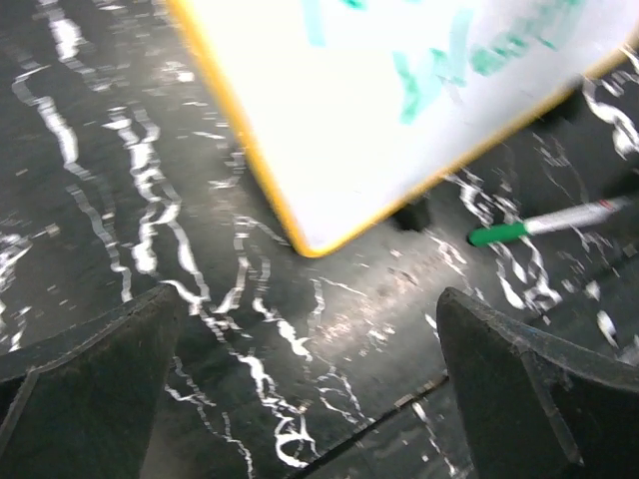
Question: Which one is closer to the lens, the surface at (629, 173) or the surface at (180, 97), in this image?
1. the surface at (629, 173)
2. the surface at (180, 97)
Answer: 1.

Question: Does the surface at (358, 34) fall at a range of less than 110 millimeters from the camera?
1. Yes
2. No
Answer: 2.

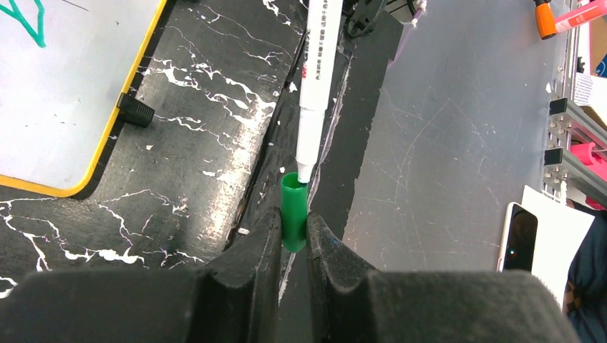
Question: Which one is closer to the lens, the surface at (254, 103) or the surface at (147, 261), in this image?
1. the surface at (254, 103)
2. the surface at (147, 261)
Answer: 2.

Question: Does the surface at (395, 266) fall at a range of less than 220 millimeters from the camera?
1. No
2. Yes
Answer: 1.

